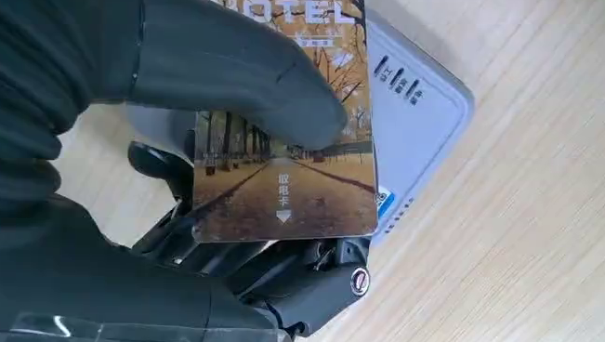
> Give the 3D distance separating point column 493, row 74 and point column 487, row 267.
11.6 centimetres
> Given point column 493, row 74 and point column 418, row 113, return the one closer to the camera.
point column 418, row 113
> Compare the depth of point column 600, row 207 and point column 485, row 54. Which is farther?
point column 600, row 207
> How far does point column 487, row 267 lie from the point of view of this shot?
23.5 centimetres
> How far away from the viewer does point column 578, row 126 sit?
20.8 centimetres
